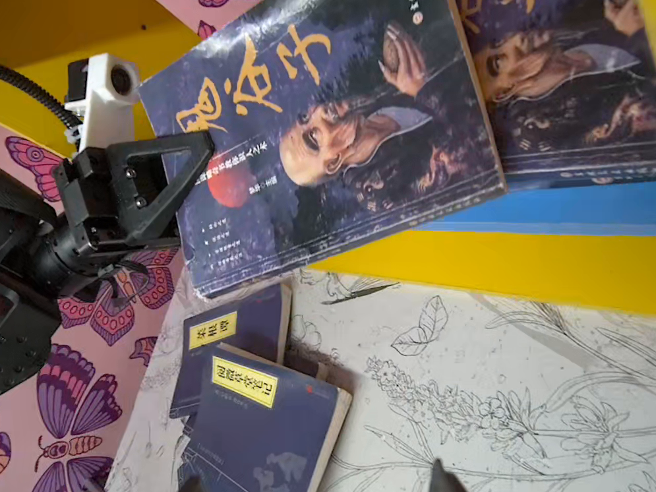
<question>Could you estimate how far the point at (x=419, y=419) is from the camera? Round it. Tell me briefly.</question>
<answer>Estimated at 0.39 meters.</answer>
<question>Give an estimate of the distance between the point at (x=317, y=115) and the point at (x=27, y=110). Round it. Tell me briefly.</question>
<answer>Estimated: 0.34 meters.</answer>
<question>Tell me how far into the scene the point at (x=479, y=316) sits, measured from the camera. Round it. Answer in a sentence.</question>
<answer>I'd estimate 0.39 meters.</answer>
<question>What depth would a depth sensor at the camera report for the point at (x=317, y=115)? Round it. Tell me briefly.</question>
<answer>Around 0.26 meters.</answer>
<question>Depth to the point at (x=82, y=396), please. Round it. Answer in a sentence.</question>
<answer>It's 0.76 meters away.</answer>
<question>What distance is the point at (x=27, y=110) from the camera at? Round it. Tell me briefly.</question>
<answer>About 0.43 meters from the camera.</answer>
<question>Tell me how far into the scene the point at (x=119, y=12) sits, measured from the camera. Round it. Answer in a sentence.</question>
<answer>The point at (x=119, y=12) sits about 0.48 meters away.</answer>
